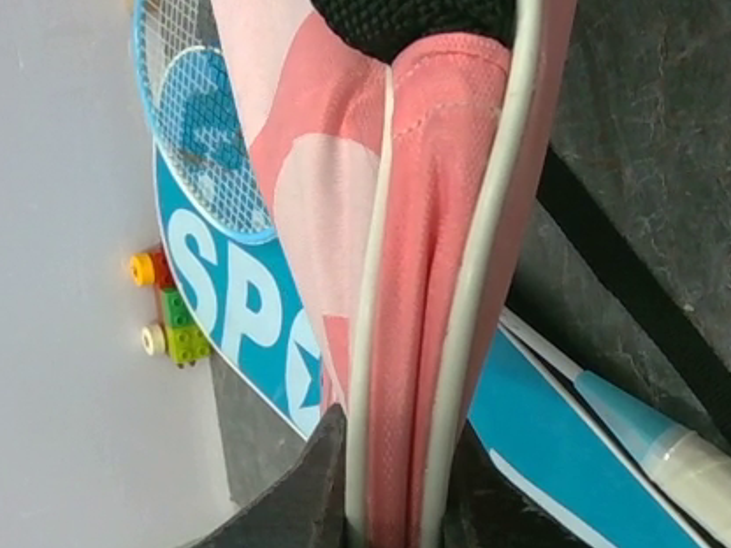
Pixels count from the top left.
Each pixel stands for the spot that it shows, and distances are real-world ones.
How far apart, point to point, are the spot at (603, 204) and the spot at (78, 13)? A rough figure will do. Write numbers in words.
Four hundred eighty-three millimetres.
Is the separation between the spot at (151, 111) and the camera under 1000 millimetres? Yes or no?
Yes.
Find which of the spot at (231, 14) and the spot at (424, 380) lies farther from the camera.
The spot at (231, 14).
Judge whether the spot at (413, 501) lies more than 210 millimetres away from the camera. Yes or no?
No.
Along the optical axis, what's the offset from the spot at (603, 204) to the spot at (78, 13)? A rough figure will do. Write numbers in words.
Three hundred seventeen millimetres.
